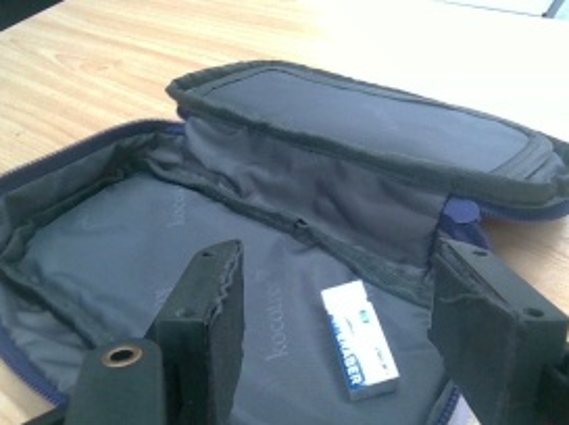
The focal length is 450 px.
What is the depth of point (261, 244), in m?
0.214
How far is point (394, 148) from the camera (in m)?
0.191
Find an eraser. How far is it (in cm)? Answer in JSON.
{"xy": [359, 342], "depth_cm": 16.4}
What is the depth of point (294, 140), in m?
0.215
